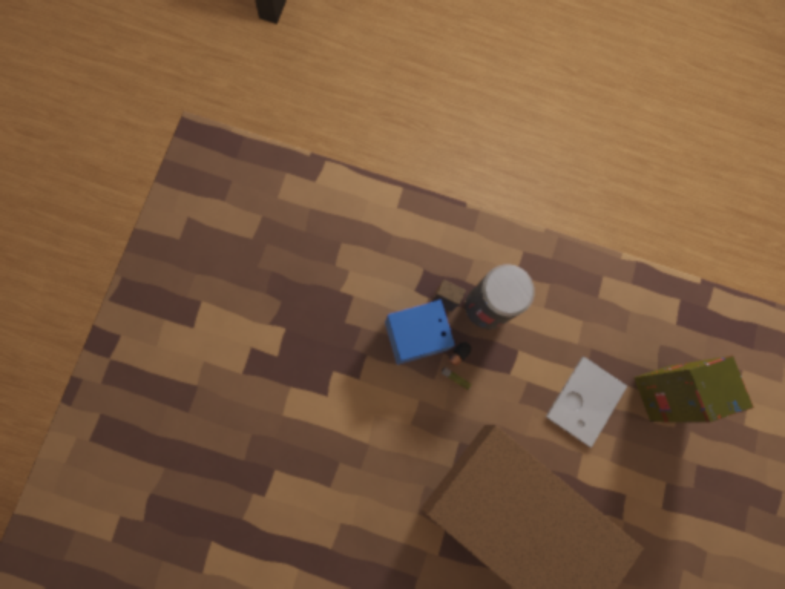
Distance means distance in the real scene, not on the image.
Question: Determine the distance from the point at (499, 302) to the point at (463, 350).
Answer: about 116 mm

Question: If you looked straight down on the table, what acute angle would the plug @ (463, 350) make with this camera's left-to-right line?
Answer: about 46 deg

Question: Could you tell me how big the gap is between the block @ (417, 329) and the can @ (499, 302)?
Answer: about 42 mm

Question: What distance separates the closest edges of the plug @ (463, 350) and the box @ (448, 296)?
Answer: about 46 mm

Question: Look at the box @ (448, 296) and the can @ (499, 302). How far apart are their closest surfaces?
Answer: about 11 mm

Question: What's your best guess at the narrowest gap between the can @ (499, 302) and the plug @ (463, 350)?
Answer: about 29 mm

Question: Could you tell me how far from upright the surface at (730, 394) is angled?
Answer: about 90 deg

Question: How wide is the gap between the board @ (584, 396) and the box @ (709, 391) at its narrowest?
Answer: about 17 mm

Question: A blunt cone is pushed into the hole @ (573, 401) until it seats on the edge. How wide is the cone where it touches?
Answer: about 27 mm

